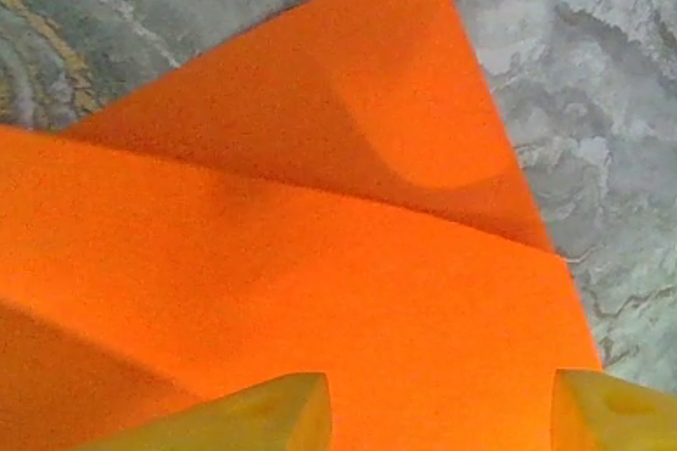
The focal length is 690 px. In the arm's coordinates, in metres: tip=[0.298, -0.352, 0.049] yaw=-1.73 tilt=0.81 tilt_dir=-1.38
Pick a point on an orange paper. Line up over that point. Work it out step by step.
Orange paper: at (305, 203)
Going straight down, the gripper lands at: (312, 337)
Error right in the picture: about -0.001 m
Error up in the picture: about 0.023 m
Picture right, in the arm's axes = (cos(yaw), sin(yaw)) = (cos(-1.73), sin(-1.73)) = (-0.159, -0.987)
Picture up, in the arm's axes = (-sin(yaw), cos(yaw)) = (0.987, -0.159)
Move = error right * picture right + error up * picture up = -0.001 * (-0.159, -0.987) + 0.023 * (0.987, -0.159) = (0.023, -0.003) m
Goal = tip + move = (0.298, -0.352) + (0.023, -0.003) = (0.321, -0.355) m
Length of the move = sqrt(0.023^2 + (-0.003)^2) = 0.023 m
Already lined up (within 0.02 m)? 0.023 >= 0.02, so no
